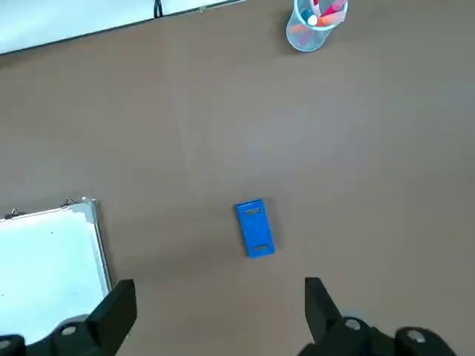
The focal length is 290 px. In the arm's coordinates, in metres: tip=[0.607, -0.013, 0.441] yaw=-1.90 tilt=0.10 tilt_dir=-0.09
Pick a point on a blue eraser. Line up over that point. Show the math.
Blue eraser: at (251, 211)
Going straight down, the gripper lands at: (240, 202)
Error right in the image: about 0.021 m
Error up in the image: about -0.016 m
Image right, in the arm's axes = (cos(yaw), sin(yaw)) = (cos(-1.90), sin(-1.90)) = (-0.323, -0.946)
Image up, in the arm's axes = (-sin(yaw), cos(yaw)) = (0.946, -0.323)
Move = error right * image right + error up * image up = 0.021 * (-0.323, -0.946) + (-0.016) * (0.946, -0.323) = (-0.022, -0.015) m
Target = tip + move = (0.607, -0.013) + (-0.022, -0.015) = (0.585, -0.028) m
Length of the move = sqrt((-0.022)^2 + (-0.015)^2) = 0.027 m
Lined up before the move (within 0.02 m)? 0.027 >= 0.02, so no
